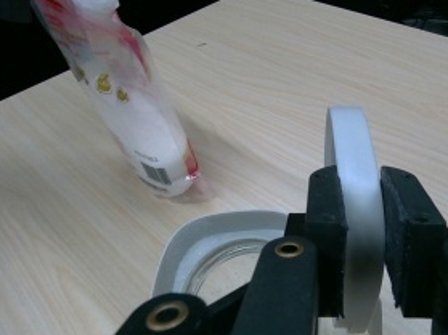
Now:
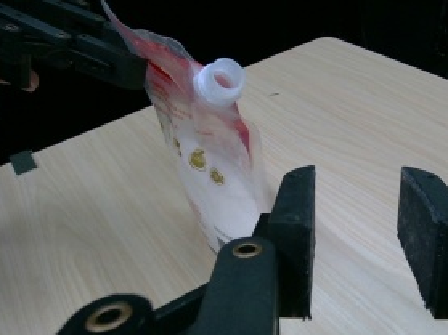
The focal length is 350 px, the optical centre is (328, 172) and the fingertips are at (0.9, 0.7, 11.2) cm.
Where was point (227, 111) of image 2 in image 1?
[109, 18]
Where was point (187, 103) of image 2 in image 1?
[78, 25]
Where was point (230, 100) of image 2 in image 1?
[107, 4]
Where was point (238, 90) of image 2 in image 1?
out of view
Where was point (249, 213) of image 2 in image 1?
[160, 129]
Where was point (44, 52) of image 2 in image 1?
out of view
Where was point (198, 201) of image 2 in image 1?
[116, 129]
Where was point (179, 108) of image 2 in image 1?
[75, 34]
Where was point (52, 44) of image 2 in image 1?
out of view
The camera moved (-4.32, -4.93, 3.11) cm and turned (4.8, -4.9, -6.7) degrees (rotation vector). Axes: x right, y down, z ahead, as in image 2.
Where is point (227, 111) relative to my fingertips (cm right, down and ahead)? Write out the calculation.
Match in image 1: (109, 18)
Lens distortion: small
Corrected for the turn = (109, 18) rotated by (-4.8, 4.9, 6.7) degrees = (171, 37)
Shift in y = 37 - 111 = -74 px
Pixels from centre = 37 - 172 = -135 px
Depth = (focal length * move down - pixels from centre * move ahead) / shift = (350 * (-4.93) - (-135) * 3.11) / (-74) = (-1725.5 - (-419.85)) / (-74) = -1305.65 / (-74) = 17.6 cm
Right of the camera = (x - centre x) * depth / focal length = (227 - 328) * 17.6 / 350 = -5.1 cm
Down from the camera = (y - centre y) * depth / focal length = (111 - 172) * 17.6 / 350 = -3.1 cm
Offset = (right, down, depth) - fingertips = (-5.1, -3.1, 17.6) - (0.9, 0.7, 11.2) = (-6.0, -3.8, 6.4) cm
Would the fingertips close on that exact spot? no
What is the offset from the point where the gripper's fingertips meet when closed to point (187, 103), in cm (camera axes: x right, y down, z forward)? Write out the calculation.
Match in image 1: (78, 25)
Lens distortion: small
Corrected for the turn = (78, 25) rotated by (-4.8, 4.9, 6.7) degrees = (143, 41)
Shift in y = 41 - 103 = -62 px
Pixels from centre = 41 - 172 = -131 px
Depth = (focal length * move down - pixels from centre * move ahead) / shift = (350 * (-4.93) - (-131) * 3.11) / (-62) = (-1725.5 - (-407.41)) / (-62) = -1318.09 / (-62) = 21.3 cm
Right of the camera = (x - centre x) * depth / focal length = (187 - 328) * 21.3 / 350 = -8.6 cm
Down from the camera = (y - centre y) * depth / focal length = (103 - 172) * 21.3 / 350 = -4.2 cm
Offset = (right, down, depth) - fingertips = (-8.6, -4.2, 21.3) - (0.9, 0.7, 11.2) = (-9.5, -4.9, 10.1) cm
Would the fingertips close on that exact spot? no
